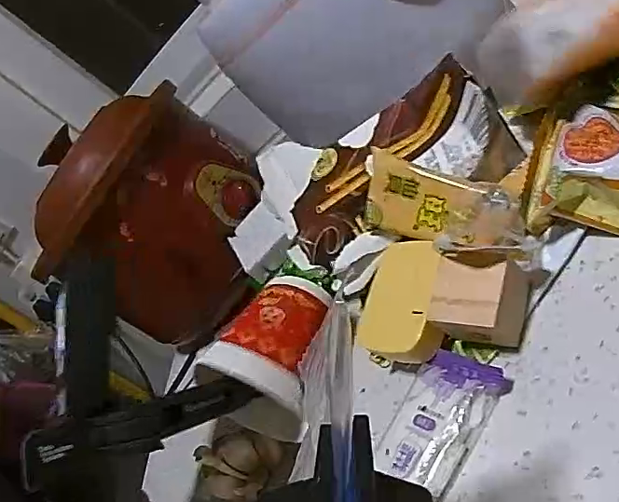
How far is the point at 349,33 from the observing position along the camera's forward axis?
35.1cm

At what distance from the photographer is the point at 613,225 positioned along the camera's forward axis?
0.805ft

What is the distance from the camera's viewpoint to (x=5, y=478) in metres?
0.555

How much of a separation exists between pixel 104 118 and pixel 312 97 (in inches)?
8.89

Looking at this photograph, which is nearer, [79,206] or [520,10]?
[520,10]

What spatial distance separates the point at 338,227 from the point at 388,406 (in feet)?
0.376

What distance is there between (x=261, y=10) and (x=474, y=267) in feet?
0.729

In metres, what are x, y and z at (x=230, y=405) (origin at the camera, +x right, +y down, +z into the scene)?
(-0.041, 0.079, 0.285)

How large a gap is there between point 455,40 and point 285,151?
5.61 inches

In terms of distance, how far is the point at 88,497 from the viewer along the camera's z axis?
27.0 centimetres

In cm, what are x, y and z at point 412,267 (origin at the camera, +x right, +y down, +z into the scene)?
(5.4, 0.9, 29.9)

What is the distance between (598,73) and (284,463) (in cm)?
30.2

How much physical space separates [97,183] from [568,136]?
357mm

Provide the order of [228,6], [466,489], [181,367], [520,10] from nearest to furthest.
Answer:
[466,489] → [520,10] → [228,6] → [181,367]

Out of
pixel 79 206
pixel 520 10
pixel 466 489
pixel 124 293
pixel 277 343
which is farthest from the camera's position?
pixel 124 293

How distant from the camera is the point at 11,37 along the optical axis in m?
0.689

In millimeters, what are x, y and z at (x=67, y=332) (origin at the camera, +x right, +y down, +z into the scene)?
(-125, 40, 275)

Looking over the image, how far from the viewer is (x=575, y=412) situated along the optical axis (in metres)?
0.214

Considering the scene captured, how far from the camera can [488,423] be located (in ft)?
0.809

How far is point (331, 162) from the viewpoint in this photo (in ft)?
1.242

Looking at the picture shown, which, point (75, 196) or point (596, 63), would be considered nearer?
point (596, 63)

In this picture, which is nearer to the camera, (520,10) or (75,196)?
(520,10)

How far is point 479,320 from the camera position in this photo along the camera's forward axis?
0.244 m
